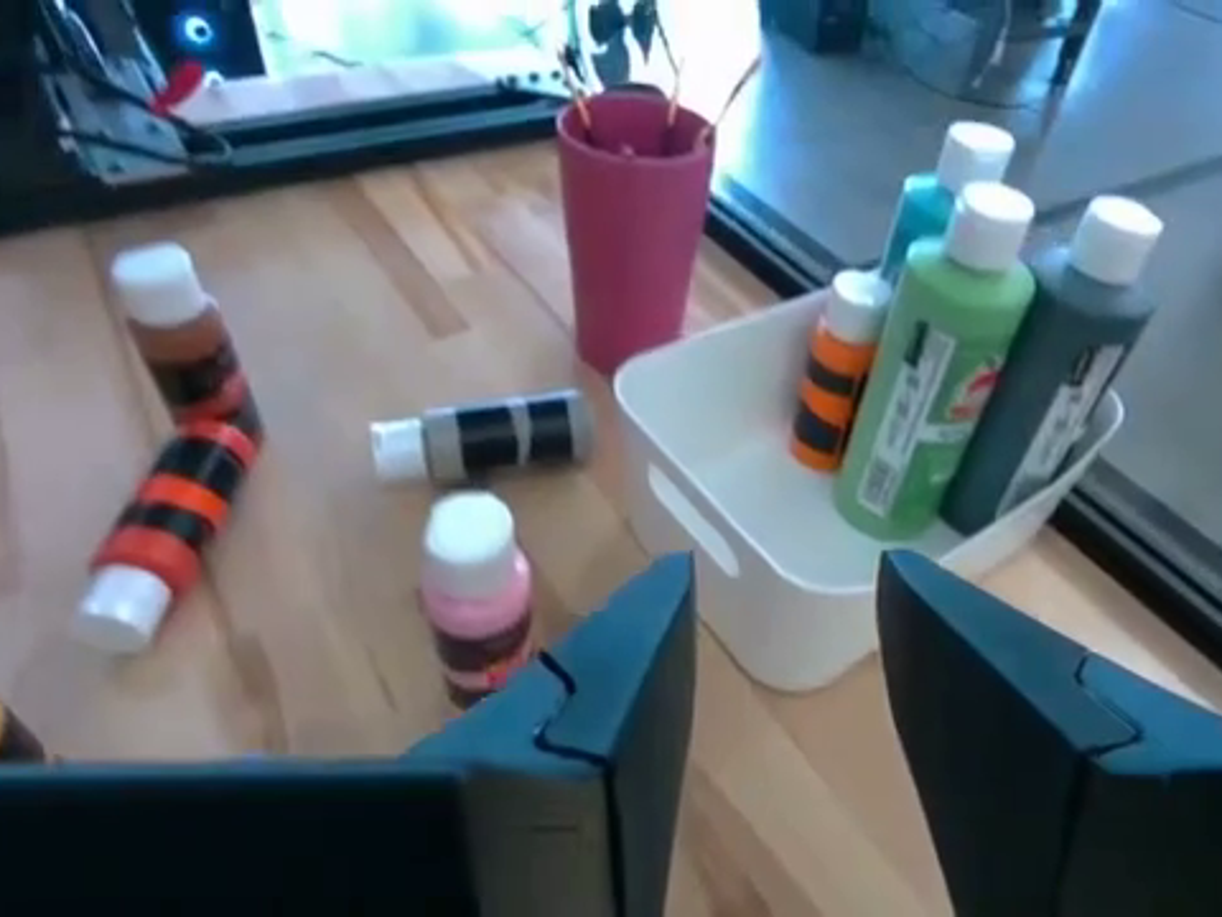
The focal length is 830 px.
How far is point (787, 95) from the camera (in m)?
2.978
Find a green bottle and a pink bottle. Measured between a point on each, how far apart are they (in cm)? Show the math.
Green bottle: pixel (966, 291), depth ≈ 30.3 cm
Pink bottle: pixel (479, 574), depth ≈ 24.6 cm
Offset in the image plane ≈ 18.7 cm
Depth offset = 30.3 - 24.6 = 5.7 cm
Straight-line distance = √(offset in the image plane² + depth offset²) = √(18.7² + 5.7²) = 19.5 cm
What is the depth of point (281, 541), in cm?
35.6
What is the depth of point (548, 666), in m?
0.073
